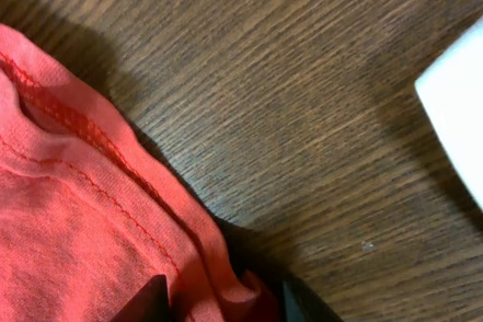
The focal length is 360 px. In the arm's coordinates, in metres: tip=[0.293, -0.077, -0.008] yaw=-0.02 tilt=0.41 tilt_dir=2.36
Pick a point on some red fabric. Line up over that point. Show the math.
Red fabric: pixel (41, 216)
Going straight down, the gripper lands at: (232, 292)
Error right in the picture ≈ -0.057 m
Error up in the picture ≈ 0.017 m
Picture right, in the arm's axes = (cos(yaw), sin(yaw)) = (cos(-0.02), sin(-0.02)) = (1.000, -0.020)
Picture up, in the arm's axes = (-sin(yaw), cos(yaw)) = (0.020, 1.000)
Move = error right × picture right + error up × picture up = -0.057 × (1.000, -0.020) + 0.017 × (0.020, 1.000) = (-0.057, 0.018) m
Target = tip + move = (0.293, -0.077) + (-0.057, 0.018) = (0.236, -0.059) m
Length of the move = √((-0.057)² + 0.018²) = 0.060 m
Lined up before moving (within 0.02 m)? 0.060 ≥ 0.02, so no
